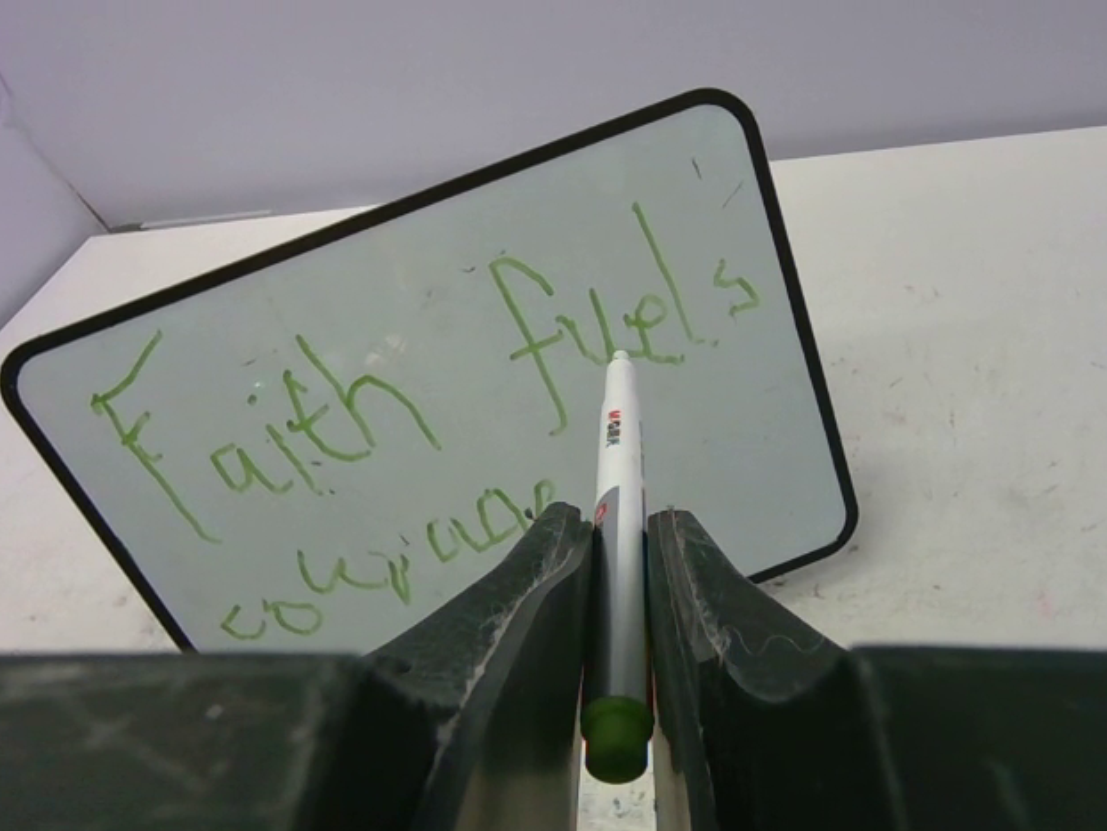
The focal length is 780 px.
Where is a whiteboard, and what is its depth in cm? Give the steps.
Pixel: (310, 426)
Endpoints: (118, 560), (804, 306)
Size in pixels = sqrt((804 - 118)^2 + (560 - 306)^2) = 732 px
True size ≈ 29.9 cm
Distance from the camera = focal length * true size / size in pixels = 780 * 29.9 / 732 = 31.9 cm
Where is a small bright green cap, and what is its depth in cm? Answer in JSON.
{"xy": [614, 716], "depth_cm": 9.3}
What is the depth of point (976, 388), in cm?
43.0
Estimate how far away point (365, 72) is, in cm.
64.0
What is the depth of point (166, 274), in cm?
72.9
